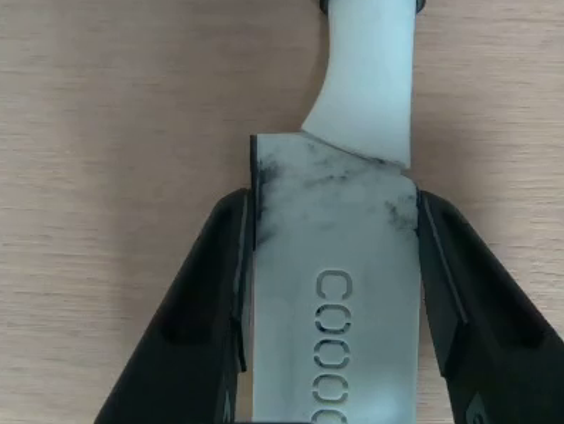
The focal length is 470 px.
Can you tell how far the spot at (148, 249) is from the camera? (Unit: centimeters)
I'd estimate 13.7 centimeters.
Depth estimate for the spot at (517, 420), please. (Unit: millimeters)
That's 67 millimeters.
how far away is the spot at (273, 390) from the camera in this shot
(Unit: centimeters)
About 11.7 centimeters from the camera.
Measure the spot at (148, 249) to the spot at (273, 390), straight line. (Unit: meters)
About 0.054 meters, straight-line.
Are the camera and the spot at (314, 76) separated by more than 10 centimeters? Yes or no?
Yes.
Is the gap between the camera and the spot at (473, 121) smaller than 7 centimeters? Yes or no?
No.
